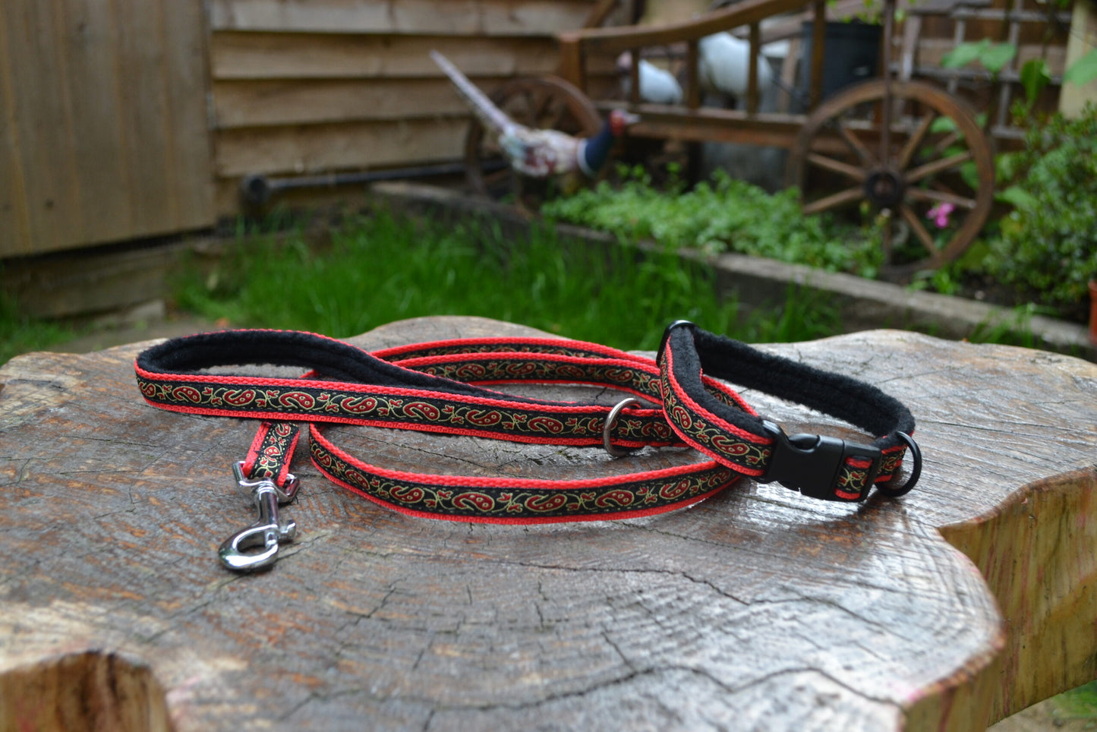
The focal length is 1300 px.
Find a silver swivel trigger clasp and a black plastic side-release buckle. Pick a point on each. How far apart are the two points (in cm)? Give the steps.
Silver swivel trigger clasp: pixel (261, 528), depth ≈ 62.9 cm
Black plastic side-release buckle: pixel (815, 462), depth ≈ 64.7 cm
Gap across the image ≈ 27.3 cm
Depth gap = 64.7 - 62.9 = 1.8 cm
Total distance = √(gap across the image² + depth gap²) = √(27.3² + 1.8²) = 27.4 cm
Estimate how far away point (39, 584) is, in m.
0.615
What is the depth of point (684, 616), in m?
0.599
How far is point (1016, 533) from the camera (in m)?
0.681
